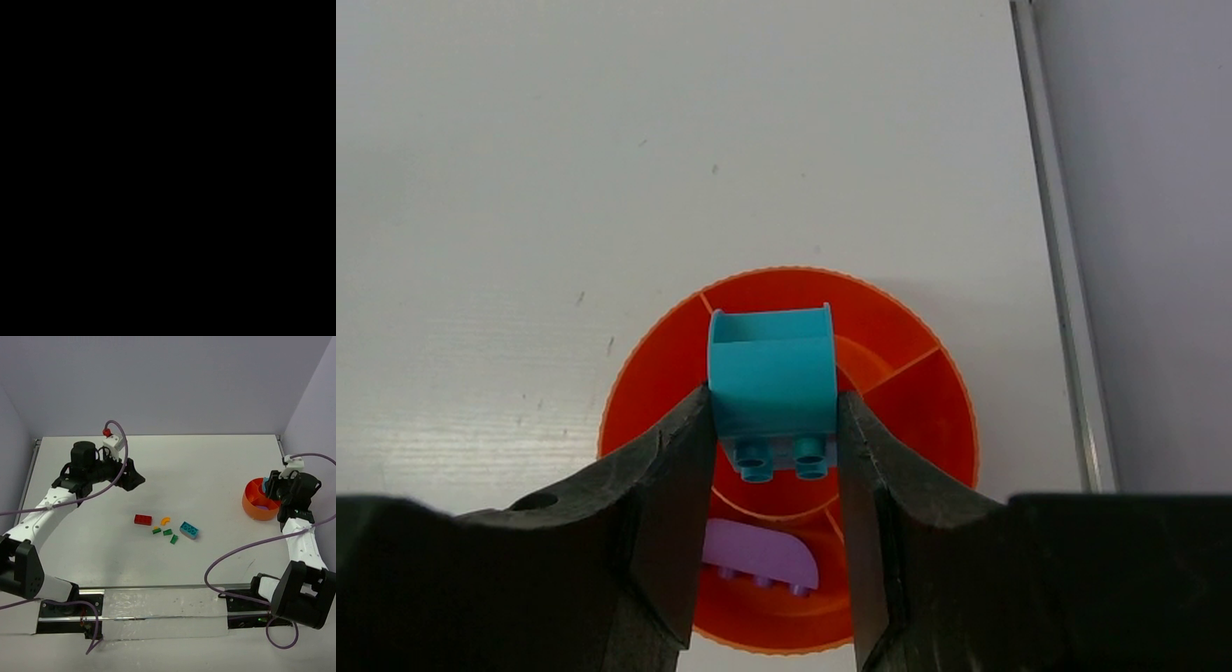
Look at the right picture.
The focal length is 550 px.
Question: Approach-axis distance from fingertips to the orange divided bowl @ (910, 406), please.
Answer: 46 millimeters

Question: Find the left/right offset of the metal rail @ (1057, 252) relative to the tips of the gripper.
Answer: 171 millimeters right

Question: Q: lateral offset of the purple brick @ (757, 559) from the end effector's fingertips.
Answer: 10 millimeters left

